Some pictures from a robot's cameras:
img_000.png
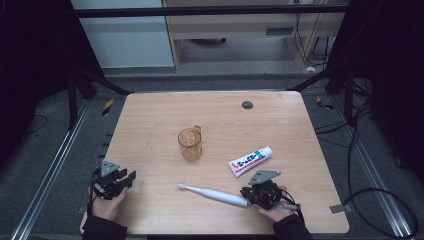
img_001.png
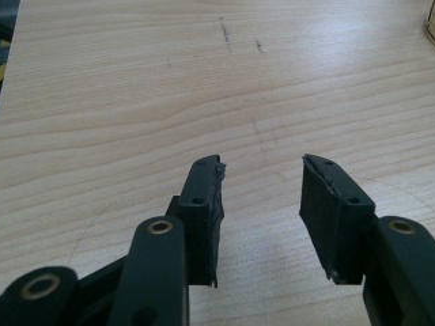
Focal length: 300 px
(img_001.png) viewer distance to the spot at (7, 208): 15.2 centimetres
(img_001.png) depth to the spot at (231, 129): 17.1 centimetres
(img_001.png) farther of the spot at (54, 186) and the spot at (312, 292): The spot at (54, 186)
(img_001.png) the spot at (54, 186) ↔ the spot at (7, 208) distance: 2.4 centimetres
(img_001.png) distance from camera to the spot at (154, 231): 7.1 centimetres
